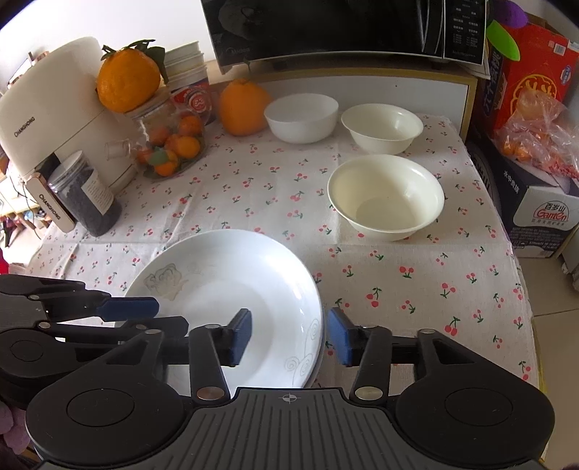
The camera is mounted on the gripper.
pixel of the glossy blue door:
Glossy blue door not visible
pixel of the cream bowl:
(381,126)
